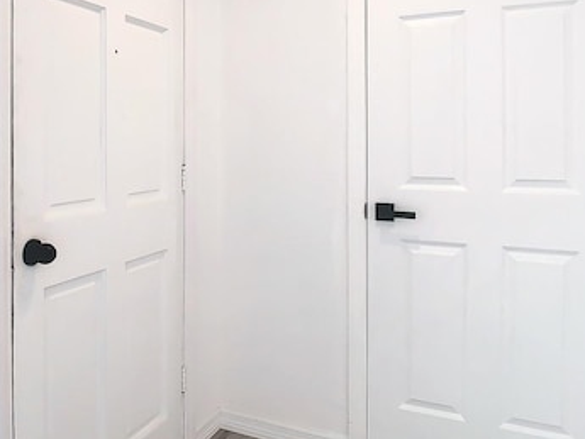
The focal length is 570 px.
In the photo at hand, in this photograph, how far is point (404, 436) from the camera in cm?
231

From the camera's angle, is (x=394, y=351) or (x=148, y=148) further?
(x=394, y=351)

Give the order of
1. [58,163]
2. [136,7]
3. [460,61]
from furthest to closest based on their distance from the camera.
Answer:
[460,61], [136,7], [58,163]

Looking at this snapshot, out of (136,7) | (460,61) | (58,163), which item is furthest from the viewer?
(460,61)

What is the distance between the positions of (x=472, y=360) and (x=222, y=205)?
1096mm

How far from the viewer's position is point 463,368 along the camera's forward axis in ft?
7.26

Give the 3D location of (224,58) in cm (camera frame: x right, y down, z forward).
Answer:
(-29, -69, 238)

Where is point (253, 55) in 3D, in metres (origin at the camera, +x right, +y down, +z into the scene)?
(-0.17, -0.69, 2.33)

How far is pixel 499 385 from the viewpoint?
7.16ft

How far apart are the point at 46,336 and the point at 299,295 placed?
43.8 inches

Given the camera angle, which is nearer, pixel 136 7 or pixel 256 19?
pixel 136 7

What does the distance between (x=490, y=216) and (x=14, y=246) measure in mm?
1573

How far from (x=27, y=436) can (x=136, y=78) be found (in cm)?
110

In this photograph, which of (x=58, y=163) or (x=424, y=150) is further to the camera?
(x=424, y=150)

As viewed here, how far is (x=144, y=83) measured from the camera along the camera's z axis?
1854mm

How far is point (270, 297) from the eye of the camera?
7.98ft

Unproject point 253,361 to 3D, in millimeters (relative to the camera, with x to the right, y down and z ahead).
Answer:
(-178, 594, 2501)

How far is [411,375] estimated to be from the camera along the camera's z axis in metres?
2.28

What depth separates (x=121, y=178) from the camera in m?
1.77

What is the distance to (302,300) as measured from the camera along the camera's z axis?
238cm

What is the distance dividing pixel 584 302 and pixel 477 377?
1.42 ft

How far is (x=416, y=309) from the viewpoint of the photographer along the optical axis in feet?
7.35

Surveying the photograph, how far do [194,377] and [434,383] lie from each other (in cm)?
90
